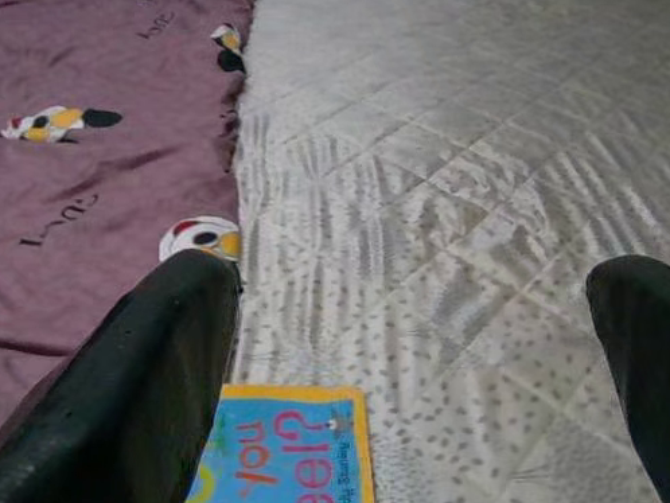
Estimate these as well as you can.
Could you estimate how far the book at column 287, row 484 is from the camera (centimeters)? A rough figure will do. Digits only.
40
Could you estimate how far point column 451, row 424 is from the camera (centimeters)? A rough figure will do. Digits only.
44
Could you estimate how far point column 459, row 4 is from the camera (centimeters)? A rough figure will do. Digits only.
110
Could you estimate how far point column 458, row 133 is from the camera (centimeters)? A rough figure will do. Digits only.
75
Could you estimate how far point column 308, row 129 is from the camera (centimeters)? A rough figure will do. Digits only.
76
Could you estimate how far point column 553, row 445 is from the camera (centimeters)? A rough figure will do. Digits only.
43
